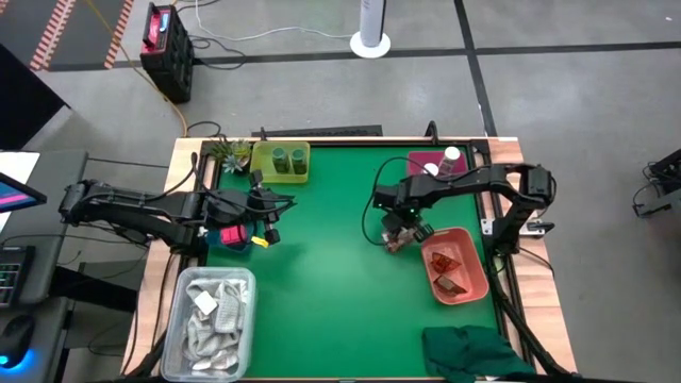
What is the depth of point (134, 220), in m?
0.819
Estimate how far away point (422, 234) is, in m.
0.948
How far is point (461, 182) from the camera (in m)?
0.740
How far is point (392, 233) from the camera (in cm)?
94.0
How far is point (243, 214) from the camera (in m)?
0.770
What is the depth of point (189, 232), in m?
0.914
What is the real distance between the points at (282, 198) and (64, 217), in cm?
46.2
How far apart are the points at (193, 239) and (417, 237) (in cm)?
61.7
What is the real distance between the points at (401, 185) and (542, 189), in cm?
31.2
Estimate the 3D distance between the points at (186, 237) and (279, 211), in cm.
28.6
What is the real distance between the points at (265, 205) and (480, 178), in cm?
46.3
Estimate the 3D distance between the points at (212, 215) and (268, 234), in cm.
13.6
